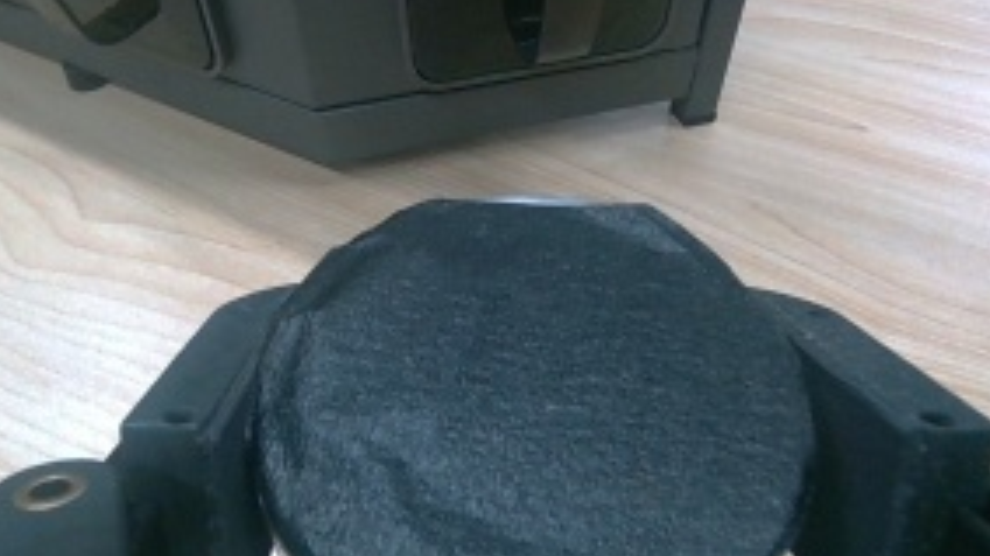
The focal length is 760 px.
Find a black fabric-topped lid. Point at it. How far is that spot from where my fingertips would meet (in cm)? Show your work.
Where the fingertips would meet: pixel (510, 334), depth ≈ 11.2 cm
Black fabric-topped lid: pixel (536, 421), depth ≈ 7.4 cm
Ahead = object depth - fingertip depth = 7.4 - 11.2 = -3.8 cm
Right of the fingertips ≈ 0.0 cm
Down from the fingertips ≈ 0.6 cm
Straight-line distance = √(ahead² + right² + down²) = √((-3.8)² + 0.0² + 0.6²) = 3.8 cm
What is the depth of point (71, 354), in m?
0.239
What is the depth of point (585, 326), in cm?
8.2
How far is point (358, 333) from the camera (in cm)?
8.2
